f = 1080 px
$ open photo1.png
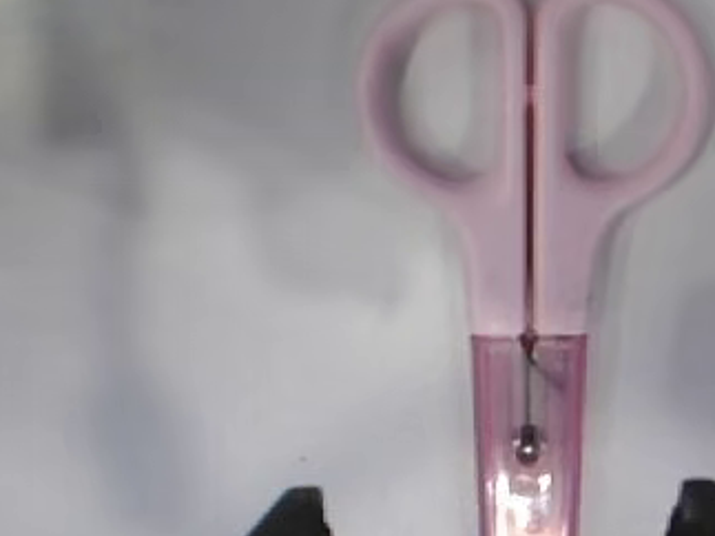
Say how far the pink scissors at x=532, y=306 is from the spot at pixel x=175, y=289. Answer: 5.8 cm
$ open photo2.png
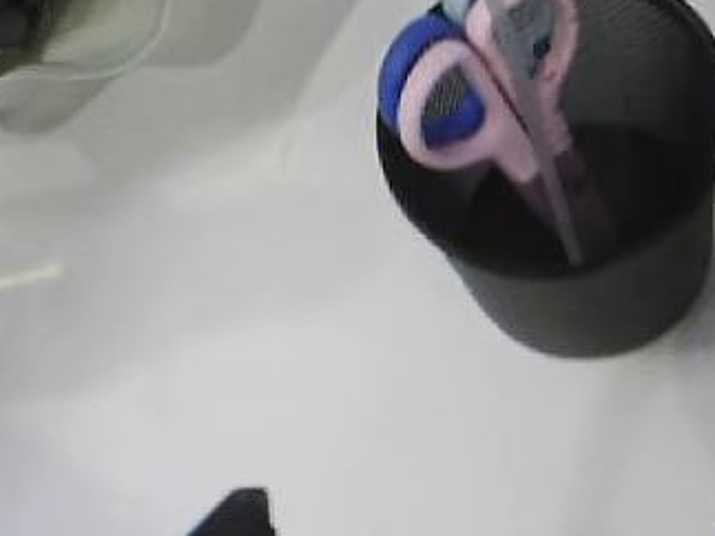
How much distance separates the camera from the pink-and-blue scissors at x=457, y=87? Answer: 25.2 cm
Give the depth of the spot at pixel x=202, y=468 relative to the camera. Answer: 35.8 cm
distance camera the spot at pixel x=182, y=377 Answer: 37.0 cm
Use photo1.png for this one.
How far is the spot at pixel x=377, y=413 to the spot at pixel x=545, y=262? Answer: 3.8 cm
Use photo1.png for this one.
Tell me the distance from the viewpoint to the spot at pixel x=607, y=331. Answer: 17.1 cm
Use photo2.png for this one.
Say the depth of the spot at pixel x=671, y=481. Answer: 31.3 cm
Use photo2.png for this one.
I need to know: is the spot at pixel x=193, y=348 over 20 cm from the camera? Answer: yes
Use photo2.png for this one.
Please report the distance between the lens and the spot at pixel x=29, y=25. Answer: 41.9 cm
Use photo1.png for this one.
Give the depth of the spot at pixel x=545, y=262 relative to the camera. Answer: 16.9 cm
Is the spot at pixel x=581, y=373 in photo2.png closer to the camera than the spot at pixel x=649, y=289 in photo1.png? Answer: no
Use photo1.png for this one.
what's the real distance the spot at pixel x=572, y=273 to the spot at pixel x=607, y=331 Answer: 1.2 cm
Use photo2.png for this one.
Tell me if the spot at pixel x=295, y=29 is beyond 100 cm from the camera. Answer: no
